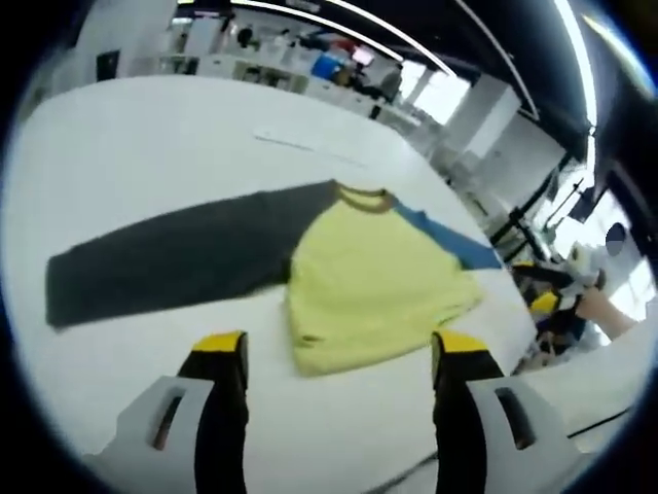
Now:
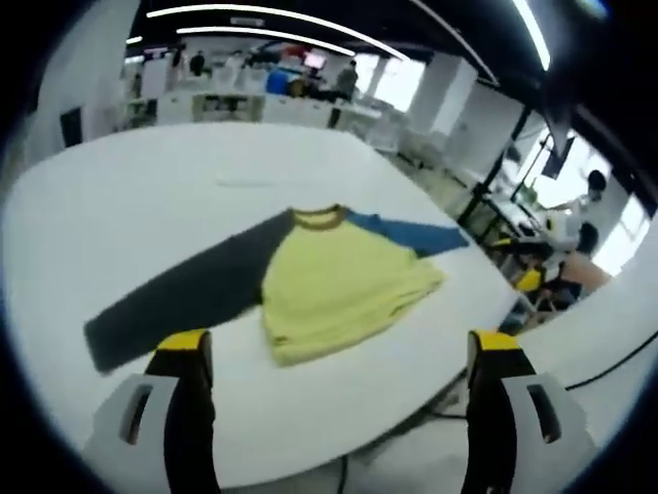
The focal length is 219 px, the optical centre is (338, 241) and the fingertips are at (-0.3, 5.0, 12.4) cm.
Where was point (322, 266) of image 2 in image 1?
[366, 253]
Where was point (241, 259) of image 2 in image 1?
[269, 221]
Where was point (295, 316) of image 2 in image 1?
[331, 309]
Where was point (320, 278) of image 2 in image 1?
[364, 267]
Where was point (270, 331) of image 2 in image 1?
[295, 323]
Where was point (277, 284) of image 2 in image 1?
[311, 263]
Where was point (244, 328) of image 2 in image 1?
[261, 311]
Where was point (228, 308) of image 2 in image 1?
[243, 279]
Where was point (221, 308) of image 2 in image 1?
[234, 277]
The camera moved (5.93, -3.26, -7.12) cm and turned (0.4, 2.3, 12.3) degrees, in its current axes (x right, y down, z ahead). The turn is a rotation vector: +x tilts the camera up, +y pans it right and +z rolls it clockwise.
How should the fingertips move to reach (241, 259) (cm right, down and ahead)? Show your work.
In image 1: (269, 221)
Lens distortion: too large to triangulate
Depth by eye ~ 33.4 cm
Right of the camera ~ -16.0 cm
Down from the camera ~ 3.1 cm
From the fingertips = (right, down, depth) - fingertips = (-16.0, 3.1, 33.4) - (-0.3, 5.0, 12.4) = (-15.7, -1.9, 21.0) cm
Between the fingers? no
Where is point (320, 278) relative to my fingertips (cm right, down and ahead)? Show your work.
In image 1: (364, 267)
Lens distortion: small
Corrected for the turn = (364, 267) rotated by (-0.4, -2.3, -12.3) degrees = (360, 263)
Shift in x = 360 - 320 = 40 px
Pixels from centre = 360 - 338 = 22 px
Depth = (focal length * move right - pixels from centre * move ahead) / shift = (219 * 5.93 - 22 * (-7.12)) / 40 = (1298.67 - (-156.64)) / 40 = 1455.31 / 40 = 36.4 cm
Right of the camera = (x - centre x) * depth / focal length = (320 - 338) * 36.4 / 219 = -3.0 cm
Down from the camera = (y - centre y) * depth / focal length = (278 - 241) * 36.4 / 219 = 6.1 cm
From the fingertips = (right, down, depth) - fingertips = (-3.0, 6.1, 36.4) - (-0.3, 5.0, 12.4) = (-2.7, 1.1, 24.0) cm
Between the fingers? no
